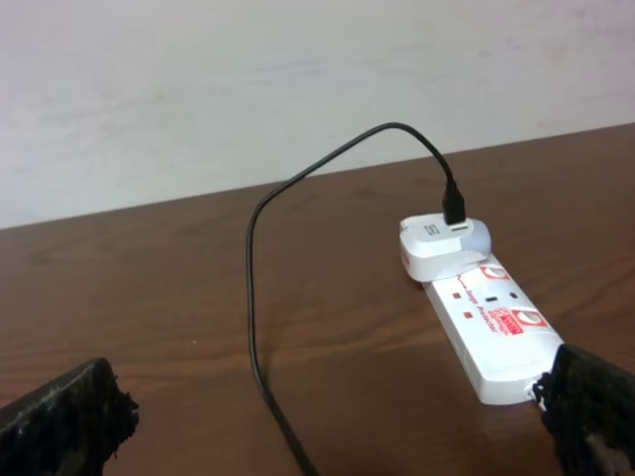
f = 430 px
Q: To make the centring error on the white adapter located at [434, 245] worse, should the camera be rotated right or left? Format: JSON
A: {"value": "left"}
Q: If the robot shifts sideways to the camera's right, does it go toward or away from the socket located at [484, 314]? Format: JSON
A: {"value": "toward"}
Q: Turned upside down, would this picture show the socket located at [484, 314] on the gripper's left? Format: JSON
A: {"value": "yes"}
